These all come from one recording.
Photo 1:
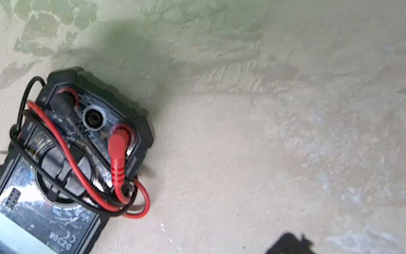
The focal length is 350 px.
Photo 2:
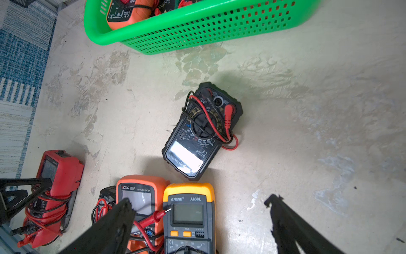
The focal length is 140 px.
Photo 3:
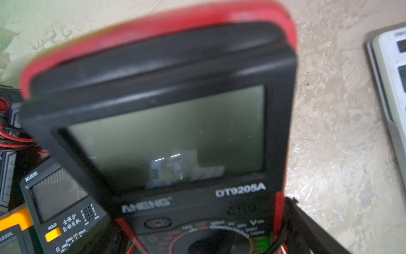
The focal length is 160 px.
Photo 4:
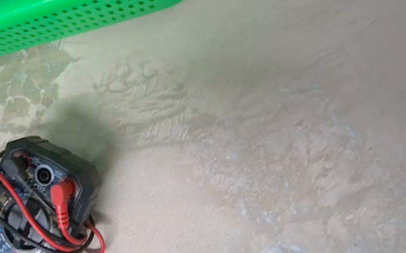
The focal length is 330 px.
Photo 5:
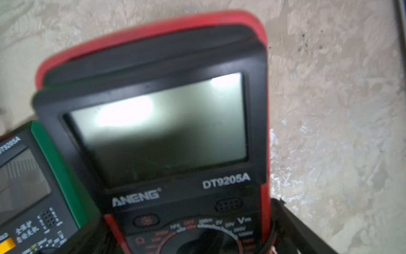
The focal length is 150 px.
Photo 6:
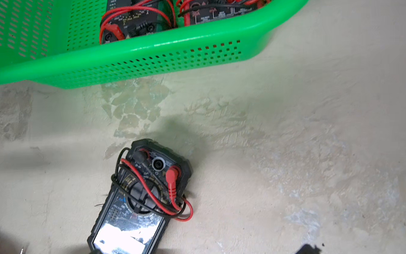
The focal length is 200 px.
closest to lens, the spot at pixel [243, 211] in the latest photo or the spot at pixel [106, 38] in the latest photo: the spot at pixel [243, 211] in the latest photo
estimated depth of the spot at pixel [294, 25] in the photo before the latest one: 13 centimetres
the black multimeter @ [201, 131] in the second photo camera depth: 19 centimetres
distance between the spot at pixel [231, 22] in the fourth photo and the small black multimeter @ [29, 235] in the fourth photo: 19 centimetres
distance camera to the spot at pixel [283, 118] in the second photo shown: 19 centimetres
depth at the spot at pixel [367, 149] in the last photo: 20 centimetres
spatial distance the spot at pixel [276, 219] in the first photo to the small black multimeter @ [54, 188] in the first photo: 12 centimetres
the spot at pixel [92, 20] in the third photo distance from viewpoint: 18 centimetres
